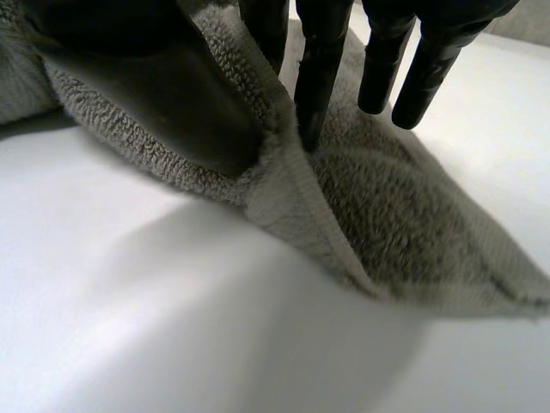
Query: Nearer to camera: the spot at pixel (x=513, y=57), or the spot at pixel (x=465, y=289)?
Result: The spot at pixel (x=465, y=289) is closer.
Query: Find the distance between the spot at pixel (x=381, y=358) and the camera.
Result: 15.2 cm.
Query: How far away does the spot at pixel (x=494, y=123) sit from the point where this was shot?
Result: The camera is 28.9 cm from the spot at pixel (x=494, y=123).
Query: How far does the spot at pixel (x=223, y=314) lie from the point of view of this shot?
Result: Roughly 16.0 cm from the viewpoint.
